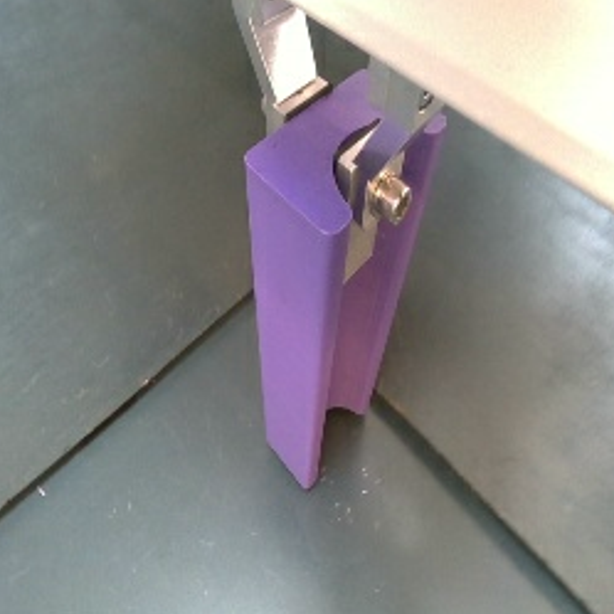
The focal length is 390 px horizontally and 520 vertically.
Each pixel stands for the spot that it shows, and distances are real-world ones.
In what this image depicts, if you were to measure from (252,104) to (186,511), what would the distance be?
215mm

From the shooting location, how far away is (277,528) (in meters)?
0.214

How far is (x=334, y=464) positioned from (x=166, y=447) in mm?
104

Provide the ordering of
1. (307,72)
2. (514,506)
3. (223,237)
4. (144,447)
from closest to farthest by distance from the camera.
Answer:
1. (307,72)
2. (514,506)
3. (144,447)
4. (223,237)

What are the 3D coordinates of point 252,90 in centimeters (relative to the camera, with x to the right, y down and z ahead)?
(-4.1, -12.2, 28.8)

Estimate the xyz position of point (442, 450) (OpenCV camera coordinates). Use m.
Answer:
(0.079, 0.062, 0.224)

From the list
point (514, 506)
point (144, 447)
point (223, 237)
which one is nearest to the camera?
point (514, 506)

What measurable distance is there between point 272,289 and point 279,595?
4.89 inches

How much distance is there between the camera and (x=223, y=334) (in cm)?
27.9

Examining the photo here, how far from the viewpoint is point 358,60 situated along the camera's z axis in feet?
0.890

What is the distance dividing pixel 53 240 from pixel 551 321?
0.279 m

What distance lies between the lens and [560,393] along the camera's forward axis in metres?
0.198

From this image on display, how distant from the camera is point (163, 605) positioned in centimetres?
19.5

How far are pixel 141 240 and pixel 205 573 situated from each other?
0.155 metres

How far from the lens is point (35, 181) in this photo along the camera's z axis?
0.711ft

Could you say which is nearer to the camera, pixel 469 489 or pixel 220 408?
pixel 469 489

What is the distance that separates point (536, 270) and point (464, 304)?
0.125 ft

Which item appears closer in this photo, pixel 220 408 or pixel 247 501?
pixel 247 501

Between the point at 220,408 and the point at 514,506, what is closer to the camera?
the point at 514,506

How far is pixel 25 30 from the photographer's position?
215 millimetres

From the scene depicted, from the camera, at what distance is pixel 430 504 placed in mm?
222

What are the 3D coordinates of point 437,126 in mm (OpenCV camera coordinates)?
(50, -52, 148)

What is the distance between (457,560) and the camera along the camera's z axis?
0.679 ft
